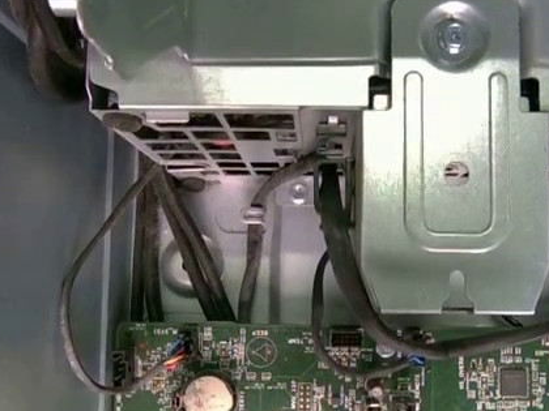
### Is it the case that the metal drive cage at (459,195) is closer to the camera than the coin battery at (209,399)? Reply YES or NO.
YES

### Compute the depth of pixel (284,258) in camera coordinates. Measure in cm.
22.7 cm

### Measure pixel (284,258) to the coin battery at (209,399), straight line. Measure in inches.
2.6 in

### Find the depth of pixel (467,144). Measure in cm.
13.1 cm

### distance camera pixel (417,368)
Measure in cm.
20.1 cm

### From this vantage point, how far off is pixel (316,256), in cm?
22.6 cm

